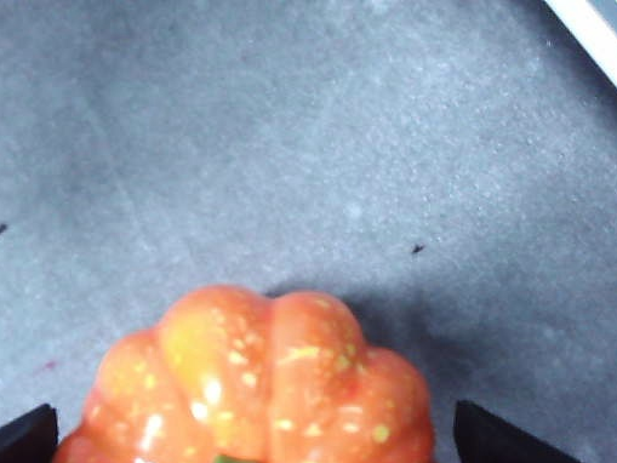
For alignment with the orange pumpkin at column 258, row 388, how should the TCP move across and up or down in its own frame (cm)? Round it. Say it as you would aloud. Zero centimetres to the left; two centimetres up
